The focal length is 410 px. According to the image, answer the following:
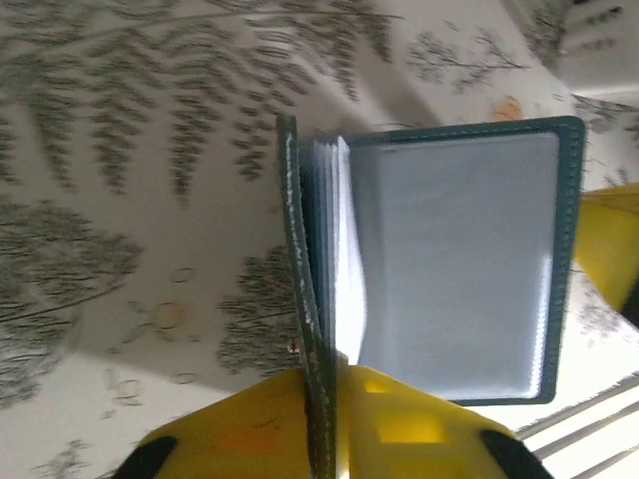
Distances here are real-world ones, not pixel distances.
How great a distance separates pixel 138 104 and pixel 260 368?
94mm

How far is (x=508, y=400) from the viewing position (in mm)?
146

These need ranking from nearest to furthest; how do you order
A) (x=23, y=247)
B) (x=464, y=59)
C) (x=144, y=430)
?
(x=23, y=247) < (x=144, y=430) < (x=464, y=59)

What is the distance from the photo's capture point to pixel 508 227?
12.7 centimetres

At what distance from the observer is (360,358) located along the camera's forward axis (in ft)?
0.469

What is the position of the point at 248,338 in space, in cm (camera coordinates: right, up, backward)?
(-2.4, -3.4, -13.9)

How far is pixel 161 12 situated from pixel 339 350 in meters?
0.104

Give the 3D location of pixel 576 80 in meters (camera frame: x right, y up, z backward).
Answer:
(0.108, 0.067, -0.168)

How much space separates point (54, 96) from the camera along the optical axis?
0.350 ft

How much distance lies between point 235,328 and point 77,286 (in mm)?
49

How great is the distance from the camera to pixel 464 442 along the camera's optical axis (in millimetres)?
61

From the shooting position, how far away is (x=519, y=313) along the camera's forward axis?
13.5cm

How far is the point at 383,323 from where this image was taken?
140 mm

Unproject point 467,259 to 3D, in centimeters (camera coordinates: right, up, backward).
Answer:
(4.8, -0.7, -13.1)

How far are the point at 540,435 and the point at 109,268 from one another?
22.3cm

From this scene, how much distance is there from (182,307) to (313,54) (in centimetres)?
9.2

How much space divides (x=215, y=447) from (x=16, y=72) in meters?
0.105

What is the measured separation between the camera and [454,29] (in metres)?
0.150

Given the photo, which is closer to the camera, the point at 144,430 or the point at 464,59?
the point at 144,430

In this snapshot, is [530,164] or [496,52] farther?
[496,52]

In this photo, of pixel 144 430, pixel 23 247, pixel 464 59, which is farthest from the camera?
pixel 464 59

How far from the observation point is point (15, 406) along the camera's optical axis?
0.377 feet

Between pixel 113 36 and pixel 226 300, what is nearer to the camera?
pixel 113 36
